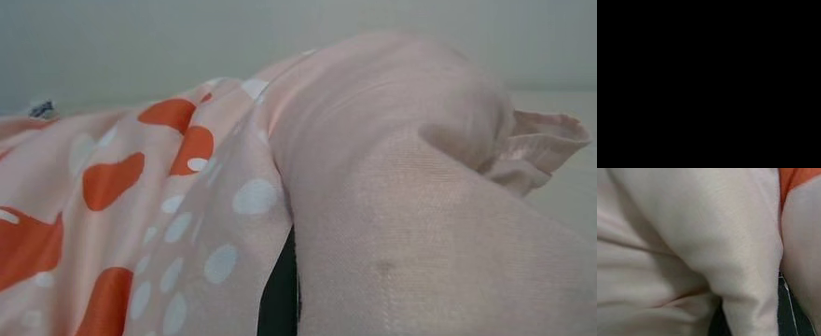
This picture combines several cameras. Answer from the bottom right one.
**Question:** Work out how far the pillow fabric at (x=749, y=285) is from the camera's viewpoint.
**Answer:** 6.2 cm

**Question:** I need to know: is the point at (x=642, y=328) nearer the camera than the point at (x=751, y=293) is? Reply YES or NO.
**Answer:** NO

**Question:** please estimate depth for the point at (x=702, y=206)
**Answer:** 6.3 cm

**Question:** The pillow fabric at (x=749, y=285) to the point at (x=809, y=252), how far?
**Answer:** 2.4 cm

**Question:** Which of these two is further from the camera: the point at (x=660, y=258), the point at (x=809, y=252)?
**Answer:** the point at (x=660, y=258)

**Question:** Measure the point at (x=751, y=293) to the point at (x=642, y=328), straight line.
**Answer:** 5.3 cm

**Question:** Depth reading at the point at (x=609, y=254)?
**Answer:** 9.4 cm

